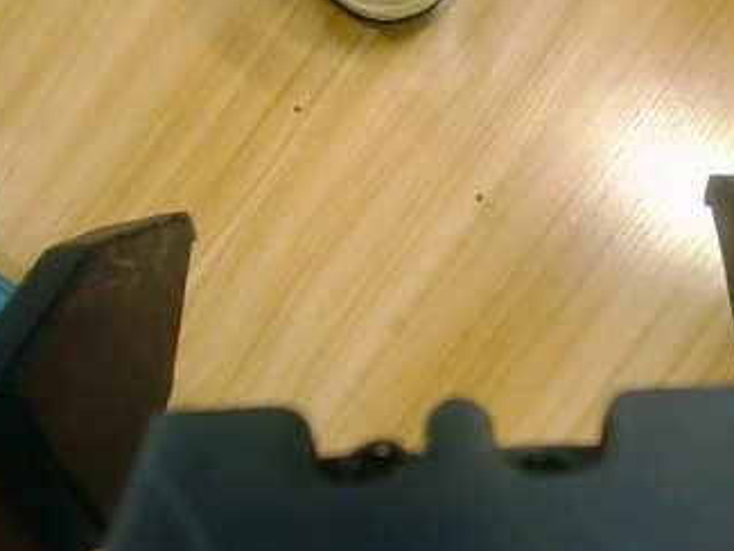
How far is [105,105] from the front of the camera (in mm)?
339

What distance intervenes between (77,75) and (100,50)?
0.016 meters

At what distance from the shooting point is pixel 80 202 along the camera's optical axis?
0.338 metres

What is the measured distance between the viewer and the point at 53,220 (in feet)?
1.113

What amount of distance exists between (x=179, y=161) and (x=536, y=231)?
174 millimetres

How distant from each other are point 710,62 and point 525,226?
4.79 inches

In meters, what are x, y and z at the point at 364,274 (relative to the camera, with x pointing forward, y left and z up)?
(0.321, 0.001, 0.001)

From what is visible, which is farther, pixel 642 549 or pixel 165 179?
pixel 165 179

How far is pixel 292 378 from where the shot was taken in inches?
12.72

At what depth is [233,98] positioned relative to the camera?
33.2cm

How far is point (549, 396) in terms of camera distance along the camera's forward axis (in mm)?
309

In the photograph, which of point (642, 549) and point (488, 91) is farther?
point (488, 91)

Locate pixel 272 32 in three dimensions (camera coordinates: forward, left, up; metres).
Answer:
(0.331, 0.045, 0.118)

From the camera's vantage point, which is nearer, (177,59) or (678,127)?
(678,127)

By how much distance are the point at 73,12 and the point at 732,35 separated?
1.054 feet

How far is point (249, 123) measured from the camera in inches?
13.01

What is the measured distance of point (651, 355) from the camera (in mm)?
304

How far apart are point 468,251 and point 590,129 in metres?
0.084

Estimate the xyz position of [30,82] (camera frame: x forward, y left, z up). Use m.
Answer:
(0.343, 0.160, 0.093)

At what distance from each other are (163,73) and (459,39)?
144mm

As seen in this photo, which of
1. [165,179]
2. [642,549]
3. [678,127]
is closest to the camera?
[642,549]

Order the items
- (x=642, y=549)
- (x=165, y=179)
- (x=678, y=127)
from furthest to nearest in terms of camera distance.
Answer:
(x=165, y=179) → (x=678, y=127) → (x=642, y=549)

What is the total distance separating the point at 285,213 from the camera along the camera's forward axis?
1.072 ft
